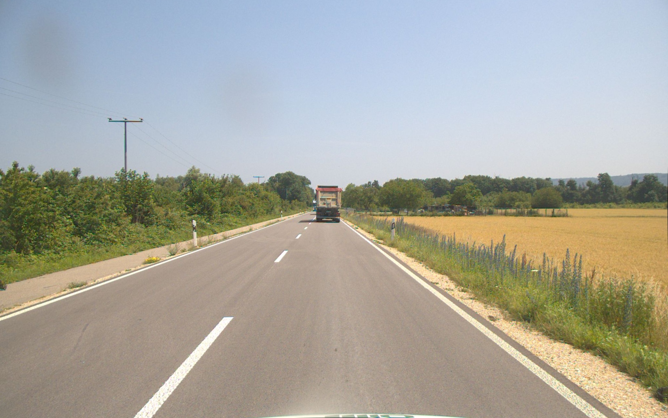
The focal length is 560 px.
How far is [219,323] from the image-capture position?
24.7 ft

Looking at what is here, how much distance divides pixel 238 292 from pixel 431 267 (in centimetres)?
684

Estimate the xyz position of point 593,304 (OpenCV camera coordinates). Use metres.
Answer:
(3.90, 1.45, 8.64)

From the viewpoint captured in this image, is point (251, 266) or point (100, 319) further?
point (251, 266)

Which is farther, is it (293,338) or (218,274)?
(218,274)

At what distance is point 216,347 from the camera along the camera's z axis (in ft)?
20.7

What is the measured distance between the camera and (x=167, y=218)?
34.6m

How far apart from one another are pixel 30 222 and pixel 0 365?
1418 cm

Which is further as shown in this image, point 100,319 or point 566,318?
point 100,319

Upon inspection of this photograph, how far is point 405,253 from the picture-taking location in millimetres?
19241

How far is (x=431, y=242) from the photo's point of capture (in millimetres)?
20329

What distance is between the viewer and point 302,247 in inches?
835

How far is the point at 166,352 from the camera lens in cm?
601

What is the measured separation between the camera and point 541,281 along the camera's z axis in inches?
395

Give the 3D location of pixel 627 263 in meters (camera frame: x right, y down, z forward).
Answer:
(10.56, 2.02, 20.62)

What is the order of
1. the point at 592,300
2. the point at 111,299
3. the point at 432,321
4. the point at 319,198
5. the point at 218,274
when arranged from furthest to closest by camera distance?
the point at 319,198 > the point at 218,274 > the point at 111,299 > the point at 592,300 > the point at 432,321

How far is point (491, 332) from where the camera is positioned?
7.05 metres

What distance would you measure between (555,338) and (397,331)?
199cm

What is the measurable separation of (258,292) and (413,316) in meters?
3.26

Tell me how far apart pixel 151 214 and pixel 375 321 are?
93.2 ft

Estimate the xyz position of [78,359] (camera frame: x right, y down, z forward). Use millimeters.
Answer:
(-2719, 1529, 5859)

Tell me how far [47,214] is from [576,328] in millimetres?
17801

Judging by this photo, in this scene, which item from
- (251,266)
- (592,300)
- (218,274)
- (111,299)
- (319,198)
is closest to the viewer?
(592,300)
